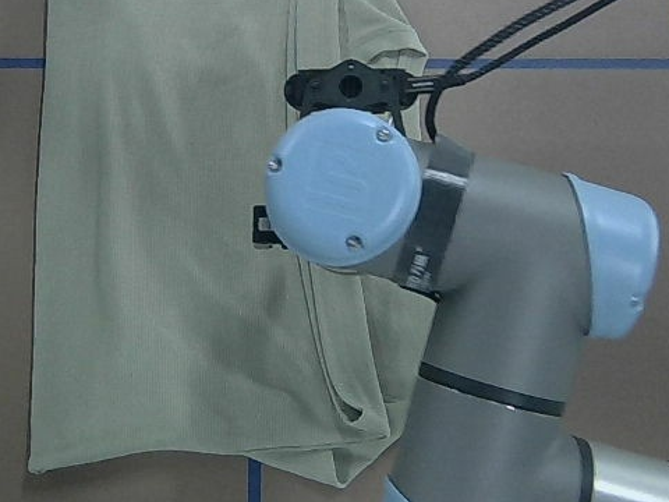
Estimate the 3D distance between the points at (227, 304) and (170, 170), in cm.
13.0
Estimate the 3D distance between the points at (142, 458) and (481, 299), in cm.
39.5
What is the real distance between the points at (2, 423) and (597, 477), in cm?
49.5
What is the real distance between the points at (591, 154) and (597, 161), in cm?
0.8
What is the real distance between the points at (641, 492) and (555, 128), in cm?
46.6
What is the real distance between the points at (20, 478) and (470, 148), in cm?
46.8
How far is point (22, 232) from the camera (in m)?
0.838
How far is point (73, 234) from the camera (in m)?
0.830
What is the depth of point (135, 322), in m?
0.784
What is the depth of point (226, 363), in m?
0.793
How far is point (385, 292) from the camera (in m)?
0.815
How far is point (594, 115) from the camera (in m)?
0.889
